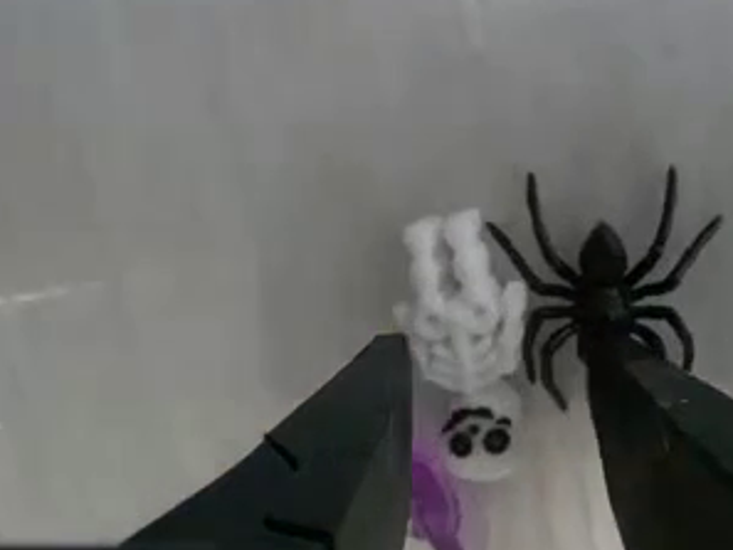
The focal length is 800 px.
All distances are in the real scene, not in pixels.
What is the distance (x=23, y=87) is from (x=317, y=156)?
0.05 m

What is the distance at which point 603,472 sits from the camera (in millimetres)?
106

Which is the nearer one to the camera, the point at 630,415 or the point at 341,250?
the point at 630,415

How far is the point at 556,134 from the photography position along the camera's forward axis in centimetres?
10.0

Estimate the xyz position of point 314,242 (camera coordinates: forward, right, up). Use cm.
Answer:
(11.2, -0.7, 0.5)

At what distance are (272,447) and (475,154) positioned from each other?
0.05 m

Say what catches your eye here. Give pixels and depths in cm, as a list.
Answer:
- white skeleton (462, 309): 9.7 cm
- purple trinket (445, 511): 10.9 cm
- black spider (600, 282): 10.1 cm

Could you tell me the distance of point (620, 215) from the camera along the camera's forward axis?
10.0 centimetres

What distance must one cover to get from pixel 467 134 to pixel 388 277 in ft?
0.07

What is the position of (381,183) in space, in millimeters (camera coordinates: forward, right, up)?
(108, 2, 12)

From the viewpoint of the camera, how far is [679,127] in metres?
0.10

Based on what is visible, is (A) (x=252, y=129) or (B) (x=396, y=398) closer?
(B) (x=396, y=398)

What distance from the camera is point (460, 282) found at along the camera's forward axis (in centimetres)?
9.9

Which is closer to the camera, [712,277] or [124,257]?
[712,277]

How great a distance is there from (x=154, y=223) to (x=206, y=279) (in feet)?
0.04

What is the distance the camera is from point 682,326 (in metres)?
0.10

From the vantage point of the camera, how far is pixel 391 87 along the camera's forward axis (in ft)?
0.34

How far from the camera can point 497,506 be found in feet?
0.37
